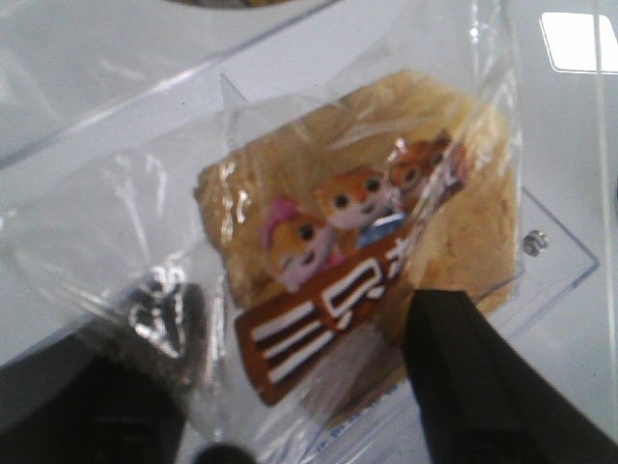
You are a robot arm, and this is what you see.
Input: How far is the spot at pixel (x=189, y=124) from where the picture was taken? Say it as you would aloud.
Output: thirty-one centimetres
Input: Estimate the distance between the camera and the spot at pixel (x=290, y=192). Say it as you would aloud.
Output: nine centimetres
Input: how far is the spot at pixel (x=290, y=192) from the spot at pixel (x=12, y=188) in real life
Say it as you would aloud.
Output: twenty-six centimetres
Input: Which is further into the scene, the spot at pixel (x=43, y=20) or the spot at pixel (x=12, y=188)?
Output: the spot at pixel (x=43, y=20)
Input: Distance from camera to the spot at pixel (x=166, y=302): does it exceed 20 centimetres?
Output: no
